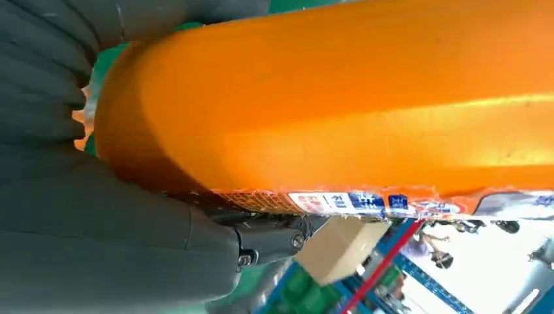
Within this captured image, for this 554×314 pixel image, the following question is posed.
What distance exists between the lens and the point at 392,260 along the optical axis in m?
2.219
